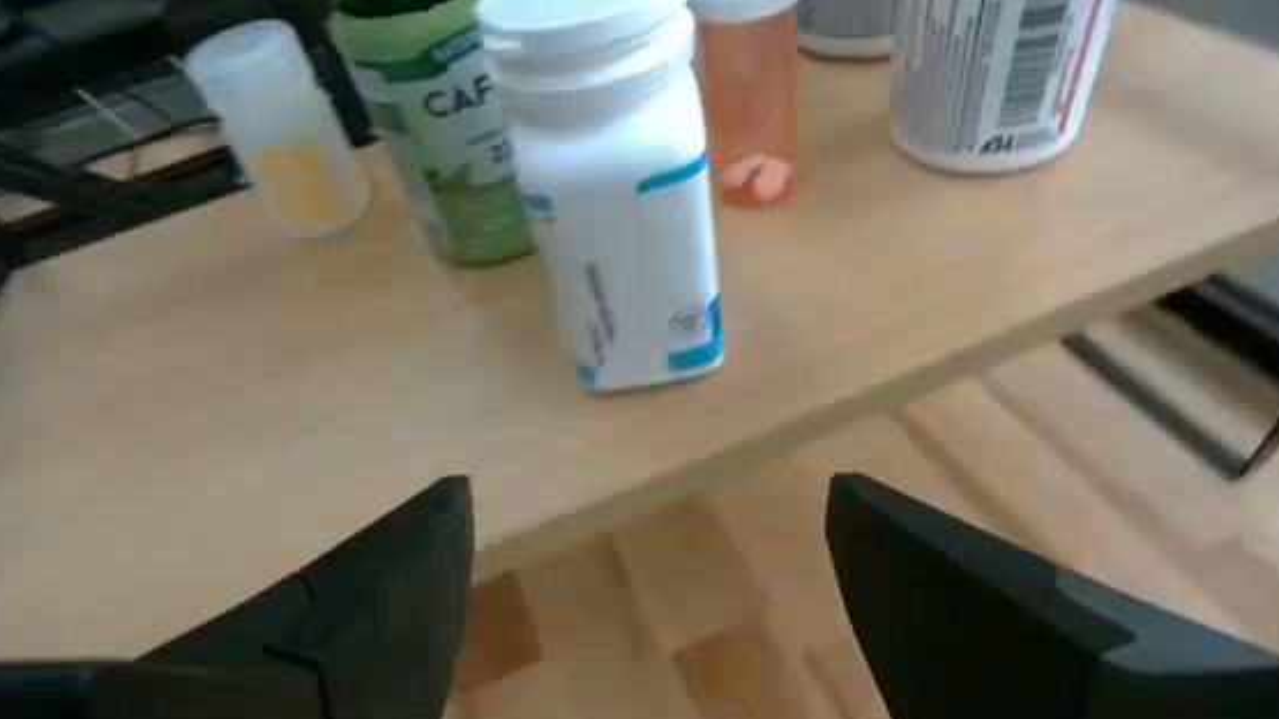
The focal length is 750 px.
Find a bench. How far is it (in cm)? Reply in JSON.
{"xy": [346, 422], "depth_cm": 18.7}
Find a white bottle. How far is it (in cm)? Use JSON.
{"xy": [623, 192], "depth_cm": 13.9}
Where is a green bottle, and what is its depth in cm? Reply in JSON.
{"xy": [425, 111], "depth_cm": 18.4}
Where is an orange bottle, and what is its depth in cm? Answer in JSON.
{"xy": [745, 77], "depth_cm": 18.7}
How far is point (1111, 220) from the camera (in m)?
0.182
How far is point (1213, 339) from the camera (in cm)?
32.1
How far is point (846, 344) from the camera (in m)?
0.172
